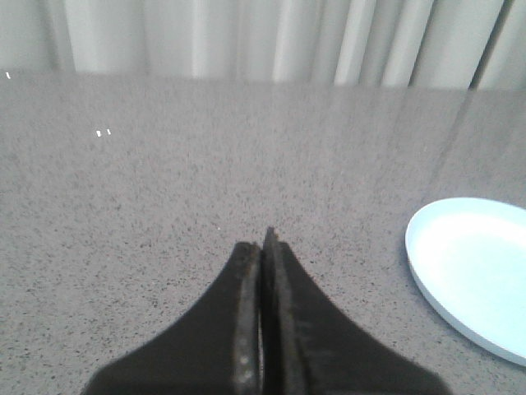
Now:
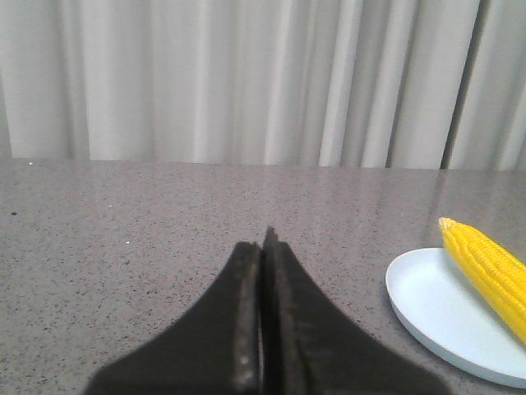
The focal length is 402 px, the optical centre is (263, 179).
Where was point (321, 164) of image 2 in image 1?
[338, 80]
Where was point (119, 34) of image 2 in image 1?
out of view
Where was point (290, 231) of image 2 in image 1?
[300, 169]
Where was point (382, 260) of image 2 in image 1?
[401, 207]
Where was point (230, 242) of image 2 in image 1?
[233, 184]
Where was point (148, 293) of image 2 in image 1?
[141, 246]
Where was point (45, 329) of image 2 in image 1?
[28, 291]
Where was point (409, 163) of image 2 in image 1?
[437, 80]
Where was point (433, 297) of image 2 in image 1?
[456, 256]
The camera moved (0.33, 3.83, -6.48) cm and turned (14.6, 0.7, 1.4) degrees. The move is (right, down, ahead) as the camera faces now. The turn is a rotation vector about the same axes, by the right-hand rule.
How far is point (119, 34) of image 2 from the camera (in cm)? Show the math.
Same point in image 1: out of view, so can't triangulate
Estimated depth ≈ 64.5 cm
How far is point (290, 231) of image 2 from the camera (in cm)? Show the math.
Same point in image 1: (300, 169)
Lens distortion: small
Corrected for the turn = (300, 169) rotated by (-14.6, -0.7, -1.4) degrees = (297, 272)
Parallax in y = 272 - 231 = 41 px
Pixels from centre = 272 - 179 = 93 px
Depth = (focal length × move down - pixels from centre × move ahead) / parallax = (402 × 3.83 - 93 × (-6.48)) / 41 = (1539.66 - (-602.64)) / 41 = 2142.3 / 41 = 52.3 cm
